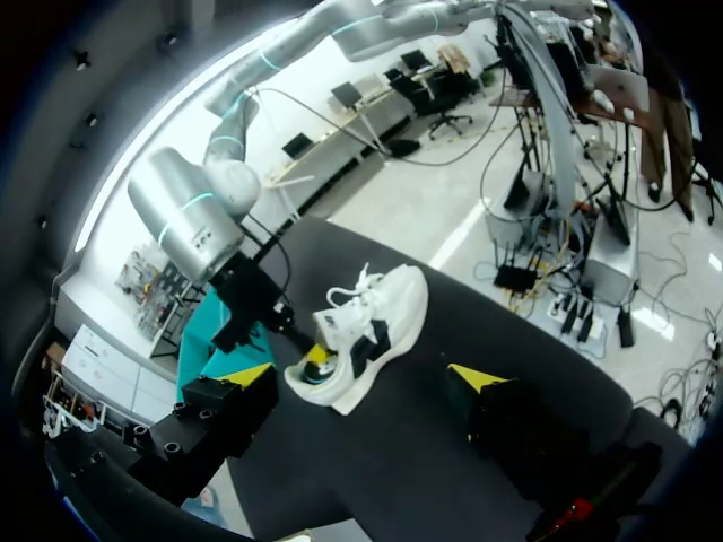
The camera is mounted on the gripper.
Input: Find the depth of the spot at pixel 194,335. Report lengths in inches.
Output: about 28.9in
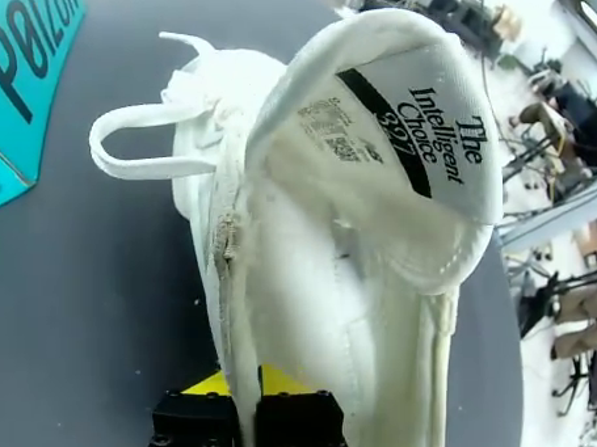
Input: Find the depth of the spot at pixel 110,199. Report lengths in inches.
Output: about 6.2in
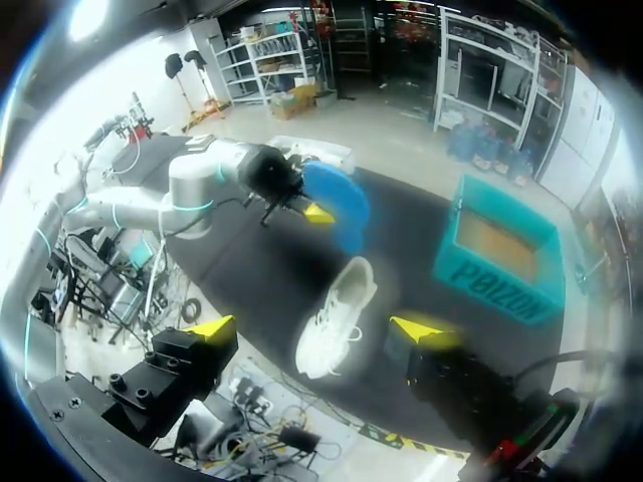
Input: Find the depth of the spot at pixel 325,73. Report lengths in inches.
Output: about 108.9in
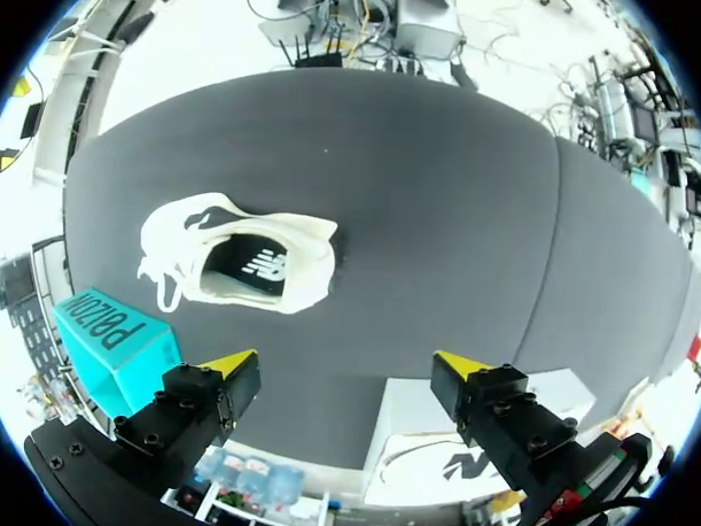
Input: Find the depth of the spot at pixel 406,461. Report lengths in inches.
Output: about 12.6in
